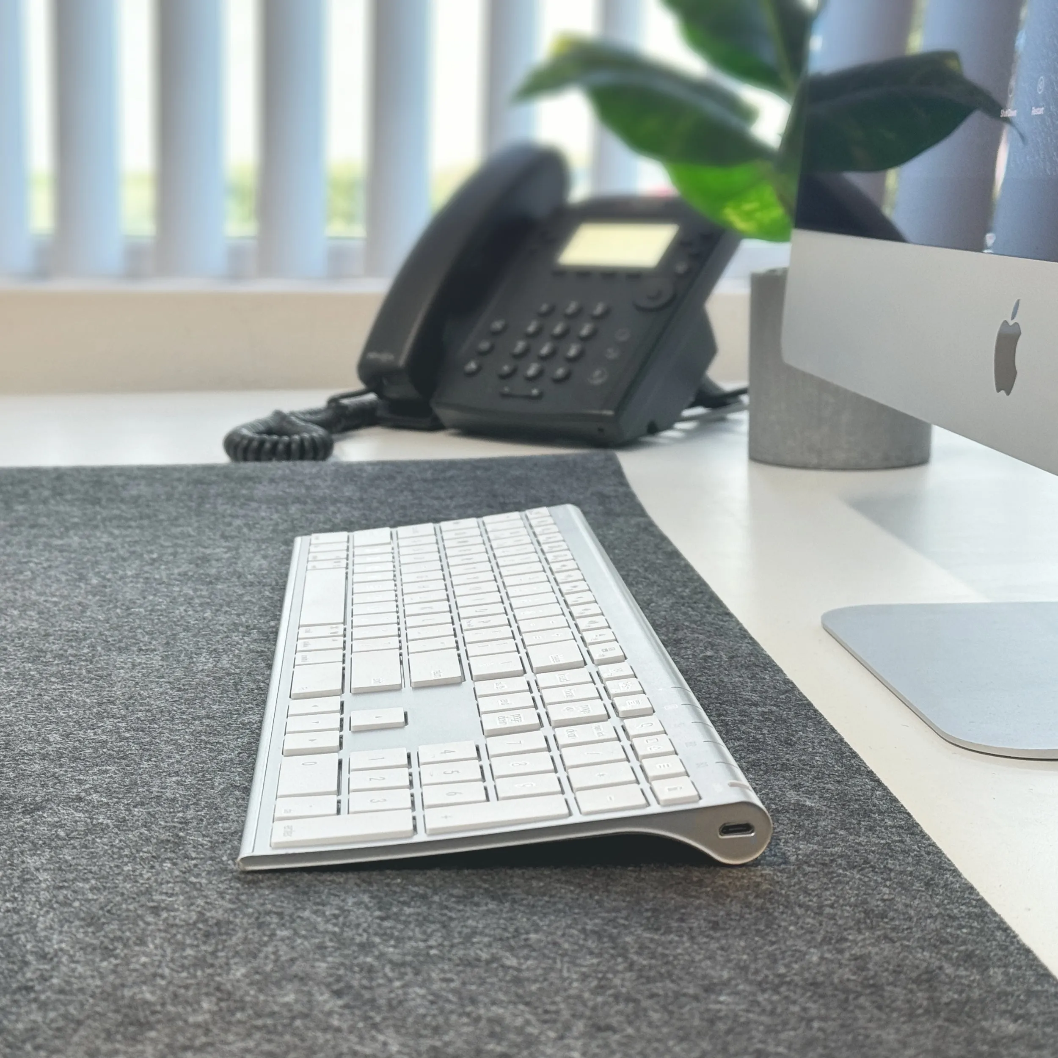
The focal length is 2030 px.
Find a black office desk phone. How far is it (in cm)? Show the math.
Pixel: (529, 318)
Edge pixels: (224, 441), (737, 242)
Apparent size = sqrt((737 - 224)**2 + (441 - 242)**2) = 550 px
Real size ~ 25.5 cm
Distance from the camera = focal length * real size / apparent size = 2030 * 25.5 / 550 = 94.1 cm
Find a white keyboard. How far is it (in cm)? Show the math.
Pixel: (480, 705)
Edge pixels: (273, 679), (717, 734)
Apparent size = sqrt((717 - 273)**2 + (734 - 679)**2) = 447 px
Real size ~ 12.2 cm
Distance from the camera = focal length * real size / apparent size = 2030 * 12.2 / 447 = 55.4 cm
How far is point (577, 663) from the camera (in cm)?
57.8
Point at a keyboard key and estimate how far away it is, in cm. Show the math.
Pixel: (495, 815)
Edge pixels: (428, 821), (567, 806)
Apparent size = sqrt((567 - 428)**2 + (821 - 806)**2) = 140 px
Real size ~ 3.6 cm
Distance from the camera = focal length * real size / apparent size = 2030 * 3.6 / 140 = 52.2 cm
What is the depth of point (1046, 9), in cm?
62.3
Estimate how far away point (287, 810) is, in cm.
52.1
